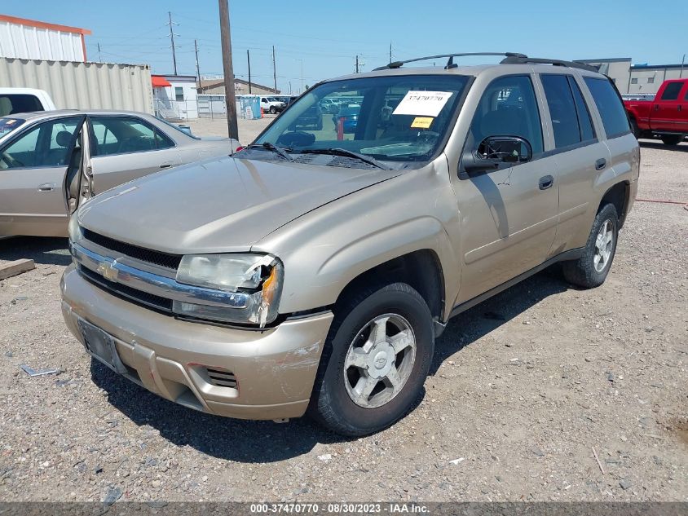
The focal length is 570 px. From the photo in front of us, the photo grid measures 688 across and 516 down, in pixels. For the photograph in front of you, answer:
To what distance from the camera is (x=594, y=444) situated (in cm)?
288

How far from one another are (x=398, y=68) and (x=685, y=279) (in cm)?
344

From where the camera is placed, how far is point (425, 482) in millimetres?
2615

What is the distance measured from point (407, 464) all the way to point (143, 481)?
1.24m

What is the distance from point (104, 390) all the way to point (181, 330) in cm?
133

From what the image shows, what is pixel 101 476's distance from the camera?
2.64 meters

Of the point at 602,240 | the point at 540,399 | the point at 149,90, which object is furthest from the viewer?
the point at 149,90

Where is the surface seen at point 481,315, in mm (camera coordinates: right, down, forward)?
(1094, 461, 4509)

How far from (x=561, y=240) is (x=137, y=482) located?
323 centimetres

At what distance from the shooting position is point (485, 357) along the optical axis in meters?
3.82

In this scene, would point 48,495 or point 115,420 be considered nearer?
point 48,495

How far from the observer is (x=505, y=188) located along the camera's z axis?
342cm

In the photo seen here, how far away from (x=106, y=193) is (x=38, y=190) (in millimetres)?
2843

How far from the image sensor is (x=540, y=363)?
3.73 meters

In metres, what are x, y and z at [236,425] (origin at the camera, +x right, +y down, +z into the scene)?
(-0.58, 0.91, 3.05)

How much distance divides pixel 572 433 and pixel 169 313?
2.14 m

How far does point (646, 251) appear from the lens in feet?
20.6

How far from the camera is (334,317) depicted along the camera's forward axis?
2.53 m

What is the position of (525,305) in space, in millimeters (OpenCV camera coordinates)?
(1517, 395, 4735)

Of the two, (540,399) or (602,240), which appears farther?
(602,240)

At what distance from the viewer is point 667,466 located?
8.90ft

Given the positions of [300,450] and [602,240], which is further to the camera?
[602,240]

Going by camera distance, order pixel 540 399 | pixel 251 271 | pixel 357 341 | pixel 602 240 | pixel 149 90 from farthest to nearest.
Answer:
pixel 149 90 → pixel 602 240 → pixel 540 399 → pixel 357 341 → pixel 251 271
